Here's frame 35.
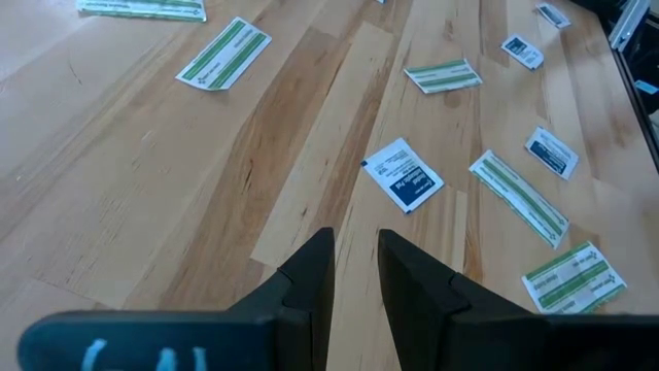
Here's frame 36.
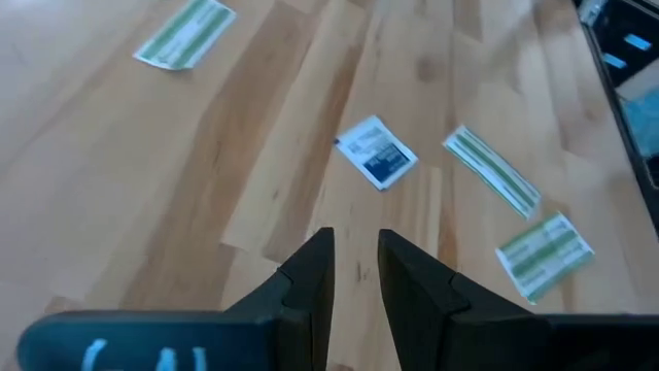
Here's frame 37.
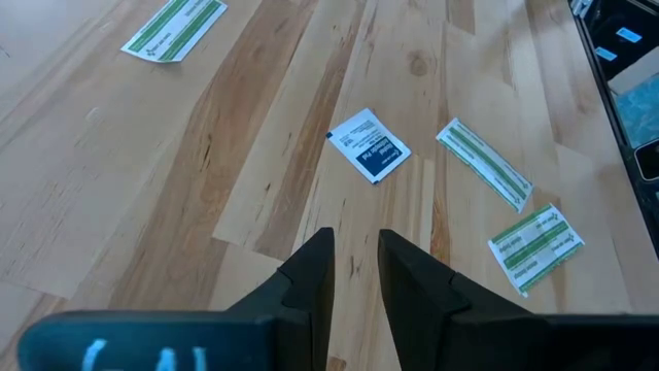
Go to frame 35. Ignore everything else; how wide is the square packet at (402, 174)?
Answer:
51 mm
